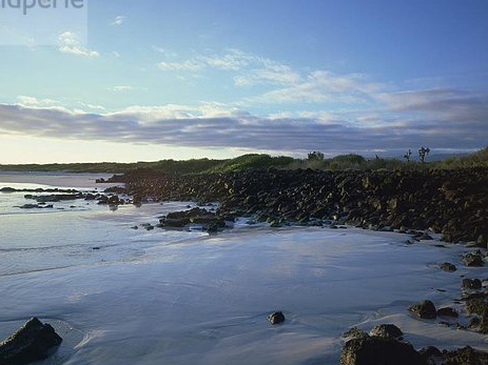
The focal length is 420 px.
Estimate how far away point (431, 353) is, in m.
3.586
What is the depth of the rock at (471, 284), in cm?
569.9
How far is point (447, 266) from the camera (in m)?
6.771
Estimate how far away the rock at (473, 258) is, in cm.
704.9
